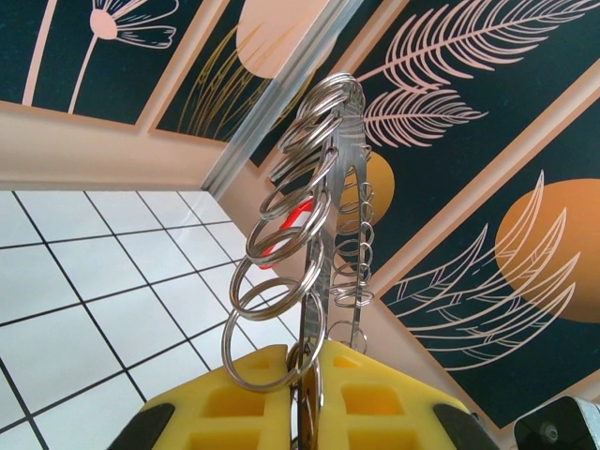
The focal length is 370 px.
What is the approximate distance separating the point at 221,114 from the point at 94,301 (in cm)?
44.3

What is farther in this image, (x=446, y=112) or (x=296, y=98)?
(x=296, y=98)

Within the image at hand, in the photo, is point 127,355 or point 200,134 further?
point 200,134

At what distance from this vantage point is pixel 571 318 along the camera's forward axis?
0.597 m

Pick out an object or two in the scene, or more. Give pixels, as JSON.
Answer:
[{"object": "keyring", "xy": [320, 208]}]

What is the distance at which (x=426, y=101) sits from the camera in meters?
0.675

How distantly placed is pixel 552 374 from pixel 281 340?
1.503 feet

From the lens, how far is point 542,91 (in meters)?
0.590

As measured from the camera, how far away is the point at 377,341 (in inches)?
29.56

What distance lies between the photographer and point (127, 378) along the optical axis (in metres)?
0.416

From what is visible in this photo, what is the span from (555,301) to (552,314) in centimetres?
2.3

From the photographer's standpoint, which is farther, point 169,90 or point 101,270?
point 169,90

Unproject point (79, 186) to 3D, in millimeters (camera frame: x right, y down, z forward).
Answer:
(-358, -67, 602)

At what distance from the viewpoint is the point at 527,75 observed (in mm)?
598

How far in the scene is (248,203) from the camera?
0.874 m

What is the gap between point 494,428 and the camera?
2.175 ft

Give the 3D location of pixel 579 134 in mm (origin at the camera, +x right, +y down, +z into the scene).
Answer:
(439, -144, 572)

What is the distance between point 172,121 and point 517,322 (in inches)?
27.68
